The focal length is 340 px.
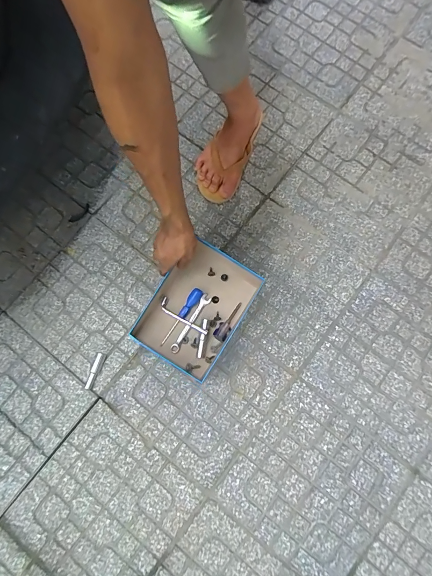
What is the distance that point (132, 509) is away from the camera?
0.665m

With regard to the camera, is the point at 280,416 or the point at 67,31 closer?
the point at 67,31

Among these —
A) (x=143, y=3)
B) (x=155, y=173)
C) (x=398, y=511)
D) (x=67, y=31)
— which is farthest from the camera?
(x=398, y=511)

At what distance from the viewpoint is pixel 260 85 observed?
86.9 cm

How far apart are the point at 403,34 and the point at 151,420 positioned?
1.158 m

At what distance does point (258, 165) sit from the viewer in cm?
82.6

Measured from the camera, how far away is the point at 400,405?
2.308 feet

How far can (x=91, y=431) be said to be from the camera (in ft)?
2.280

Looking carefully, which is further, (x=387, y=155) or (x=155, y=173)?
(x=387, y=155)

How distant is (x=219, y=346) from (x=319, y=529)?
0.404 meters

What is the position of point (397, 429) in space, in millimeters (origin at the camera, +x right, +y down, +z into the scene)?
(375, 291, 693)

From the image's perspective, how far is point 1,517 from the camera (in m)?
0.661

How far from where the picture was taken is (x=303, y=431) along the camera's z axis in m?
0.696

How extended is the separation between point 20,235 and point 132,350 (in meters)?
0.374

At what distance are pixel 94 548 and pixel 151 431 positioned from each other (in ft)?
0.774

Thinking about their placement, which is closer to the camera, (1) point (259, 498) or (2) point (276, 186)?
(1) point (259, 498)

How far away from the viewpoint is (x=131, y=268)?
2.532ft

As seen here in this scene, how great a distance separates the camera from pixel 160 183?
1.507 ft

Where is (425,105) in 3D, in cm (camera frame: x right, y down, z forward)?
(53.2, -46.3, 85.1)

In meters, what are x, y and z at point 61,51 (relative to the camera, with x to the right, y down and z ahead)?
(-0.236, -0.361, 0.512)

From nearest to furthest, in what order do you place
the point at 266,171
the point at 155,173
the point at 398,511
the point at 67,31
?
the point at 155,173
the point at 67,31
the point at 398,511
the point at 266,171

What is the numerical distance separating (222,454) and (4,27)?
2.525ft

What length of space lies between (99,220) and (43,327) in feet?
0.903
